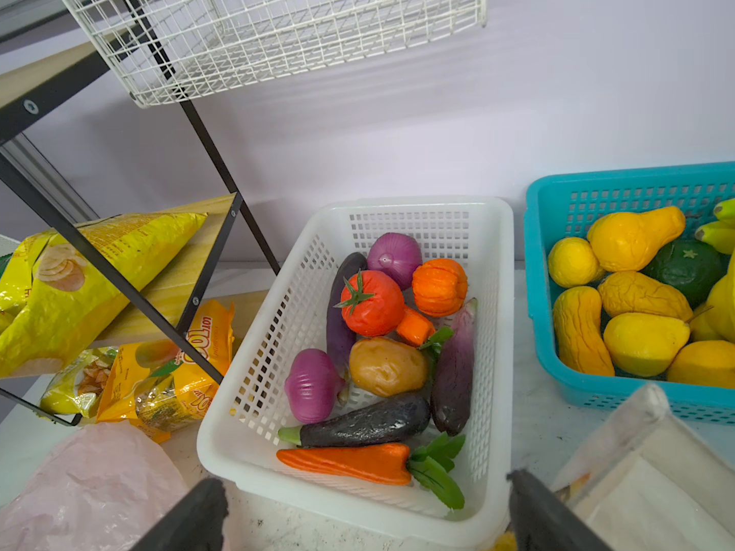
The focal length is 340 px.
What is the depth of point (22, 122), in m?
0.20
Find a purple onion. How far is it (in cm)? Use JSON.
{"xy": [396, 253], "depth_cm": 43.6}
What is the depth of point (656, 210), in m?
0.36
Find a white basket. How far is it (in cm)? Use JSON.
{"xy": [461, 227], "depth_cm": 44.3}
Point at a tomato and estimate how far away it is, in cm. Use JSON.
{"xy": [373, 302], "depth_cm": 37.8}
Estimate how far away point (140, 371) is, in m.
0.43
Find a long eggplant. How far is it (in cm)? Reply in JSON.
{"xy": [389, 421], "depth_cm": 33.7}
